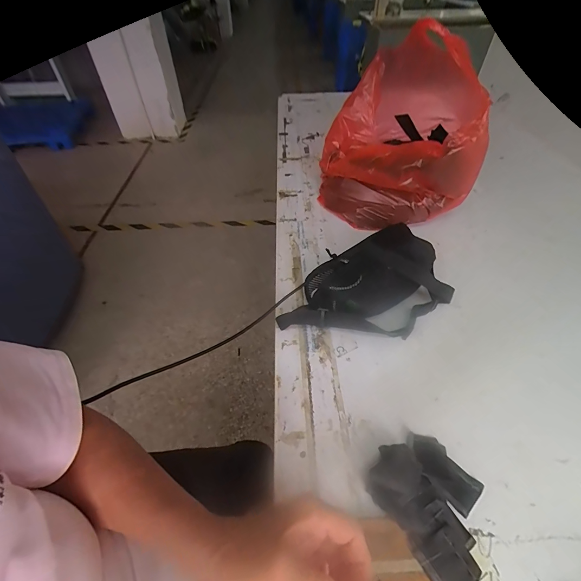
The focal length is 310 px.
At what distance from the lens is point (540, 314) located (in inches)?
21.60

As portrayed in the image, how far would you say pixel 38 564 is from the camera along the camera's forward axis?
183 millimetres

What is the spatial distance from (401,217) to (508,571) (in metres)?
0.581

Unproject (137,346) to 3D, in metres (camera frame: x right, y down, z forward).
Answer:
(-0.748, 0.274, 1.525)

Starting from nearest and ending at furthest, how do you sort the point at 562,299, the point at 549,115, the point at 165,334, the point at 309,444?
the point at 309,444, the point at 562,299, the point at 549,115, the point at 165,334

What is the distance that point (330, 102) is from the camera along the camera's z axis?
1.326m

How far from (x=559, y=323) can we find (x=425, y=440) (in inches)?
13.39

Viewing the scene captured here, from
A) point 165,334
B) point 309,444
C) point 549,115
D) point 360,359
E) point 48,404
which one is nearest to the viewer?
point 48,404

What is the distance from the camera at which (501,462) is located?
15.38 inches

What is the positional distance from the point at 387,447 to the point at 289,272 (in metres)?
0.364

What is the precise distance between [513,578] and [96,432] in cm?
43.5

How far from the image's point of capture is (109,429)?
0.291 m

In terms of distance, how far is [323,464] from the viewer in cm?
39.5

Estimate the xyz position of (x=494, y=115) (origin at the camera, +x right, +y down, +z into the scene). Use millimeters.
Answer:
(837, -719, 1280)

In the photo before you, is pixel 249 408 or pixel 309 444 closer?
pixel 309 444

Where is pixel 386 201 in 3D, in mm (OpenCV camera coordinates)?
(214, -200, 698)

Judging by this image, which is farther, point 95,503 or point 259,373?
point 259,373

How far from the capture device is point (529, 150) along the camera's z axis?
1.198 meters

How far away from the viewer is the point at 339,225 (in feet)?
2.423

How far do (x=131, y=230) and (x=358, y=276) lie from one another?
232.6cm

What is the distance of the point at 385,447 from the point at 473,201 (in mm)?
694

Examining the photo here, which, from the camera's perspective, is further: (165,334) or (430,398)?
(165,334)

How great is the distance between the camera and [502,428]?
417mm
